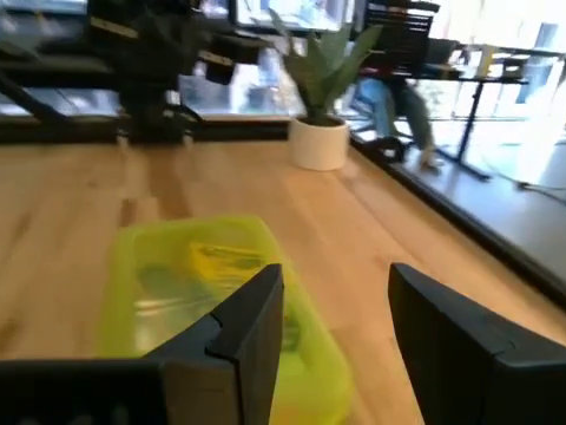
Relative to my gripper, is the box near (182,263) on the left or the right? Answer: Left.
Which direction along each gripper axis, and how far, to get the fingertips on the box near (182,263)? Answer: 123 millimetres left, then 109 millimetres down, then 212 millimetres forward.
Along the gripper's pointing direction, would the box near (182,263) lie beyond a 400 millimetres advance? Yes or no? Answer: No.
